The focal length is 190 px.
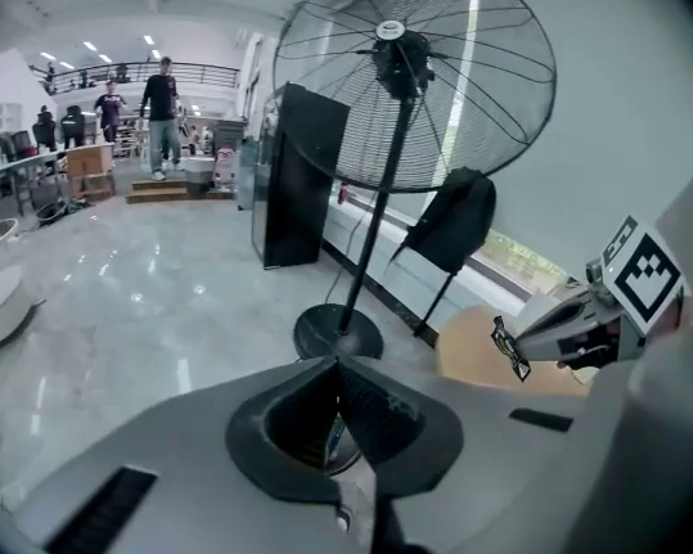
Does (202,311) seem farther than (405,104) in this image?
Yes

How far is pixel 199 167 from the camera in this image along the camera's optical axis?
1828 mm

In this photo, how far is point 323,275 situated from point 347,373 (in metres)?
1.195

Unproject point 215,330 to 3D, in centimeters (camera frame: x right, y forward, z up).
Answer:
(-54.1, 70.0, -23.3)

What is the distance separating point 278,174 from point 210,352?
2.883 feet

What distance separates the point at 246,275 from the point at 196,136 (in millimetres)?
3815

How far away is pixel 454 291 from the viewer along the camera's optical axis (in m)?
0.805

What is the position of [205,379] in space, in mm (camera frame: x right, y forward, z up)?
(-473, 528, -359)

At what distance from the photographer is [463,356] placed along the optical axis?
329 mm

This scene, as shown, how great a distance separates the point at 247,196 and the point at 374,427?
7.843ft

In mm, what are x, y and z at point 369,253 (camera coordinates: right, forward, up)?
(77, 641, 77)

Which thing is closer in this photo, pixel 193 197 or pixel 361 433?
pixel 361 433

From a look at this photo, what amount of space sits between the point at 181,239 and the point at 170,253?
0.232 metres

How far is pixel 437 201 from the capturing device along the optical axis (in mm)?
839

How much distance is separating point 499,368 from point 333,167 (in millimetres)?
589

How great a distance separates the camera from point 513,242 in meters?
0.746

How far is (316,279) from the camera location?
1.219m

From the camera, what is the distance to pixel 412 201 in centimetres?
110.8

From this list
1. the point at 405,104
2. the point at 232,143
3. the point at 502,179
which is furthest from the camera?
the point at 232,143

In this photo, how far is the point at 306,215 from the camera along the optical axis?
44.24 inches

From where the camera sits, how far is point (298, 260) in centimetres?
128.0

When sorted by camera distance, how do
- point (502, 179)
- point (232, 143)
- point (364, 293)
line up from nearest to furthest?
point (502, 179)
point (364, 293)
point (232, 143)

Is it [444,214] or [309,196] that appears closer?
[444,214]
